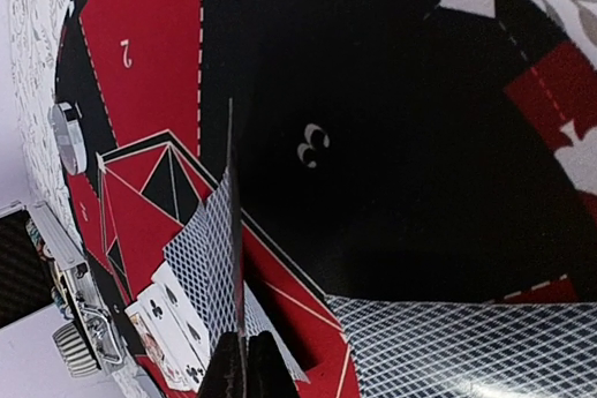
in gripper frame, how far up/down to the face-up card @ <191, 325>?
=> 3.7 inches down
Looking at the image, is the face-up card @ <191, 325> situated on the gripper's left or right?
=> left
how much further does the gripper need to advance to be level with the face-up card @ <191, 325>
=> 3.2 inches
